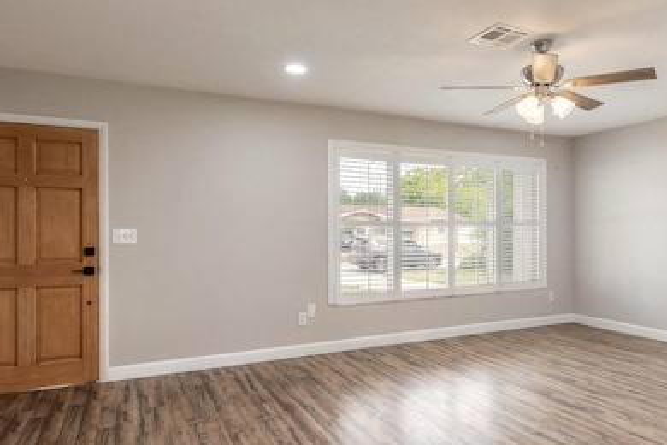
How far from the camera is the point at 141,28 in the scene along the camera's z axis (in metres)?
3.42

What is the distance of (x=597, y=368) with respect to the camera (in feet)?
14.1

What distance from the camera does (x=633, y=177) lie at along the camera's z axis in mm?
5614

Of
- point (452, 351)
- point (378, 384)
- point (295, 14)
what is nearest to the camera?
point (295, 14)

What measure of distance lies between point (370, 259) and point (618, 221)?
322 centimetres

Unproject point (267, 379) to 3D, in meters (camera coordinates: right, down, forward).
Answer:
(-0.53, 1.35, 4.45)

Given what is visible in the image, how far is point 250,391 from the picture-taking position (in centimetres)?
414

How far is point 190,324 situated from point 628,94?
15.1 ft

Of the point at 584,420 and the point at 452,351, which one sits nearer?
the point at 584,420

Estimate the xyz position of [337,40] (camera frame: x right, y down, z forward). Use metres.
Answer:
(0.05, -1.24, 3.44)

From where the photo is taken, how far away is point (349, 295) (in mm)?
5375

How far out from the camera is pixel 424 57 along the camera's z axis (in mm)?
3665

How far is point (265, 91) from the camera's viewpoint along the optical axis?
15.8ft

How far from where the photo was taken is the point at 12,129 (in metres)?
4.44

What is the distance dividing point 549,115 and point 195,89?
365cm

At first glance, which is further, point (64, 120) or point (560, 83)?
point (64, 120)

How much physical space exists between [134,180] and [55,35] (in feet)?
4.63

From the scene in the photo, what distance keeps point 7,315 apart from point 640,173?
6449 mm

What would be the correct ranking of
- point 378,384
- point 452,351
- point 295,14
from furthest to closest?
point 452,351, point 378,384, point 295,14

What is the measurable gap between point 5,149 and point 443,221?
13.6 ft

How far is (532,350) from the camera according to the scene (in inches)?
200

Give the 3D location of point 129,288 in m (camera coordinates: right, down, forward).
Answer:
(-1.73, 0.58, 4.69)

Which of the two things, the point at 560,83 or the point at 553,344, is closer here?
the point at 560,83
